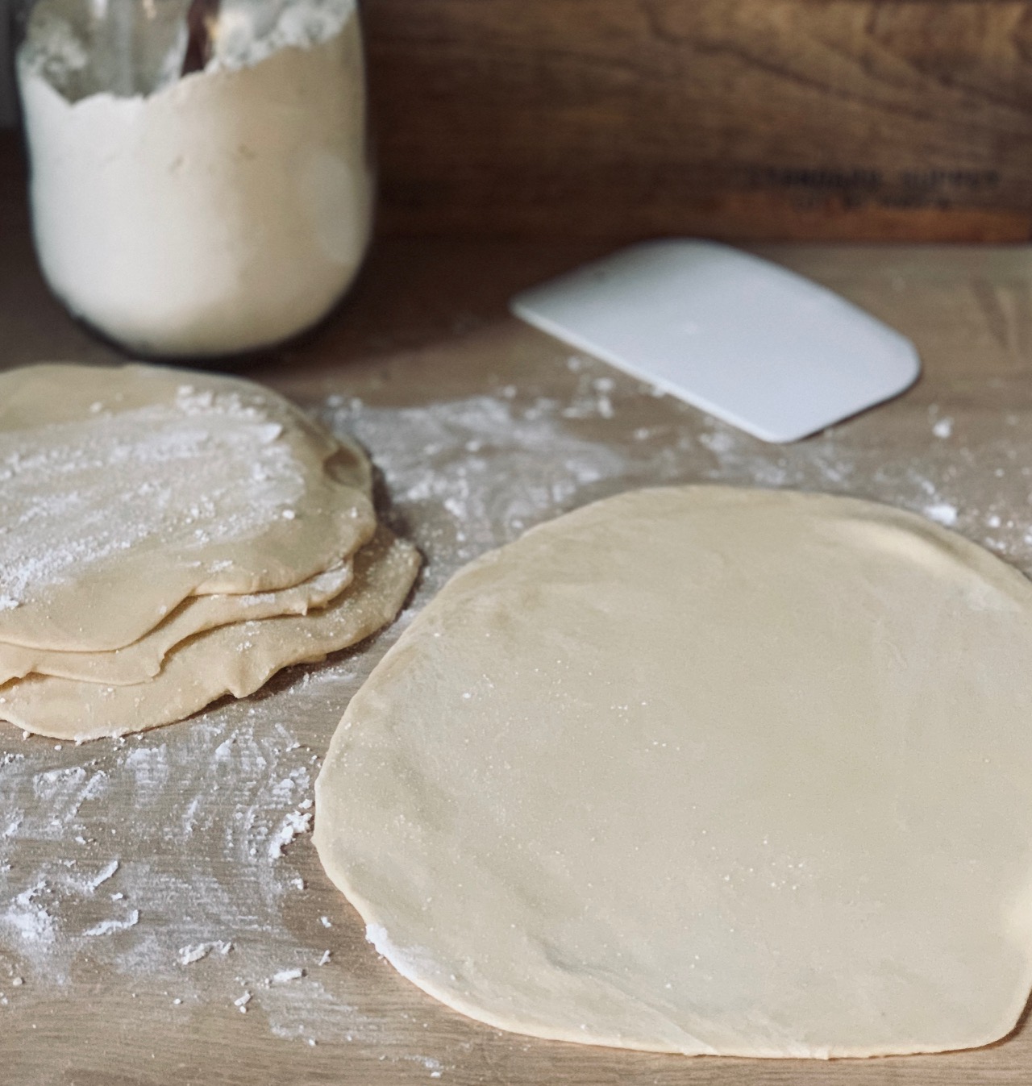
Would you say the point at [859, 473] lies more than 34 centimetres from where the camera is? yep
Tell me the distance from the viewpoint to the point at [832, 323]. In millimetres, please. The depth is 654 millimetres.
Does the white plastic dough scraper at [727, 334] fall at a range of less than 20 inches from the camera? nope
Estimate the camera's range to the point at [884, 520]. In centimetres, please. 56.7 centimetres or so.
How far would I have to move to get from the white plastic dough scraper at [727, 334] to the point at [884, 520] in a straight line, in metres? It's about 0.109 metres.
